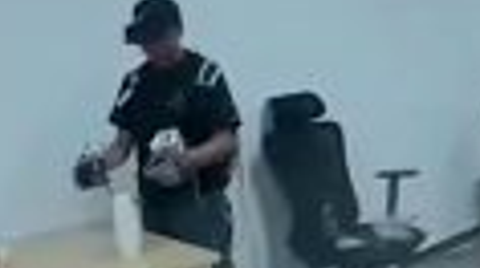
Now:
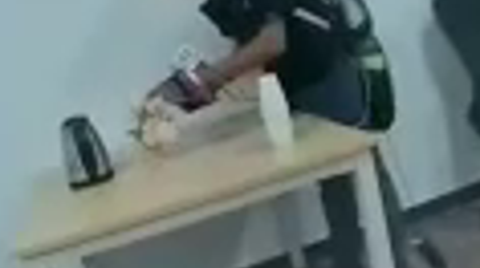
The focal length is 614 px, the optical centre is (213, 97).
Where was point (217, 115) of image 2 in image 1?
[59, 226]
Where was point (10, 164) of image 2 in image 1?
out of view
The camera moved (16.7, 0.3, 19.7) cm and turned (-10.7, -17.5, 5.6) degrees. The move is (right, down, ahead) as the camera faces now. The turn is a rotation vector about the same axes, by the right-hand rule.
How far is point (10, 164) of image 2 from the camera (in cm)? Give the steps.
Match in image 1: out of view, so can't triangulate
Depth ≈ 237.1 cm
